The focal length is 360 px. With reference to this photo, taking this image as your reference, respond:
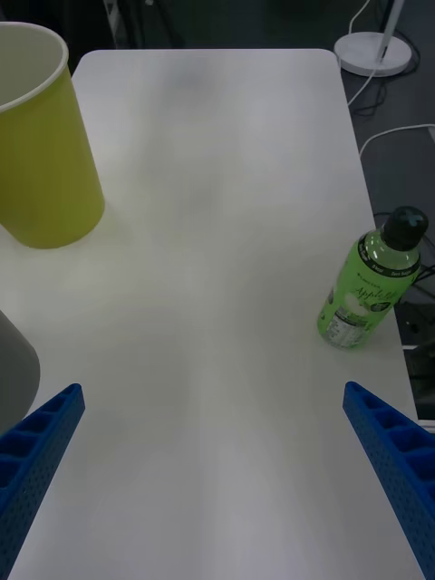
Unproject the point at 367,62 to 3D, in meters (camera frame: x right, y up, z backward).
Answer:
(0.890, 1.346, -2.072)

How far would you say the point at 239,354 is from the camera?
17.60 inches

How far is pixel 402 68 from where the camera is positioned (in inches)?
81.30

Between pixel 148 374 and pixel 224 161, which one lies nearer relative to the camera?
pixel 148 374

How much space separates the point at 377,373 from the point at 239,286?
20.6 cm

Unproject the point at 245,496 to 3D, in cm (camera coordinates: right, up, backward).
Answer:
(3.0, -21.2, -36.7)

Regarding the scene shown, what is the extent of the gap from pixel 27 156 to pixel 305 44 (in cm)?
253.0

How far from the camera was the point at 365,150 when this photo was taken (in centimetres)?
174.8

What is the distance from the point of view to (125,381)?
0.434m

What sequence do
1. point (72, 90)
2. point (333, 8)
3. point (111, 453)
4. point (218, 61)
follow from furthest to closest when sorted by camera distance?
point (333, 8) → point (218, 61) → point (72, 90) → point (111, 453)

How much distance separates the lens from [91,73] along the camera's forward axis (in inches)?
31.80

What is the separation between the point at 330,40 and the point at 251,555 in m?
2.843

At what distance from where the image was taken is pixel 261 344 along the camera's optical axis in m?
0.453

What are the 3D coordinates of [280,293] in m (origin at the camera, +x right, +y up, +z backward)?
(0.089, -0.002, -0.491)

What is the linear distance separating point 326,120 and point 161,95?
346 millimetres

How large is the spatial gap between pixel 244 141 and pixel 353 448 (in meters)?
0.538

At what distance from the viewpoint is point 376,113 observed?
190.4 cm

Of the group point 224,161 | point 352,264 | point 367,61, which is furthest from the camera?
point 367,61

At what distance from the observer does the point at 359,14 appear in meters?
2.469

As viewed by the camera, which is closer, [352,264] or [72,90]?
[352,264]

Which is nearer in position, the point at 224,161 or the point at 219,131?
the point at 224,161

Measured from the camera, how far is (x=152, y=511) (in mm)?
363

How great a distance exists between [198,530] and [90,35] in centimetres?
173.1
